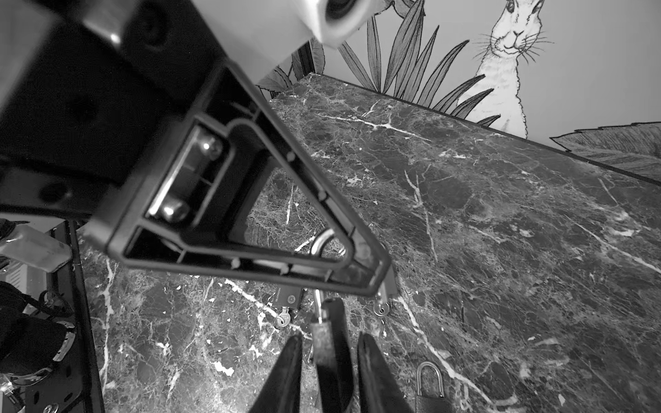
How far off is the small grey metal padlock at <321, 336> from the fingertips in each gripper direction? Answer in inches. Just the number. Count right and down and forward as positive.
[0.0, -0.5, -0.2]
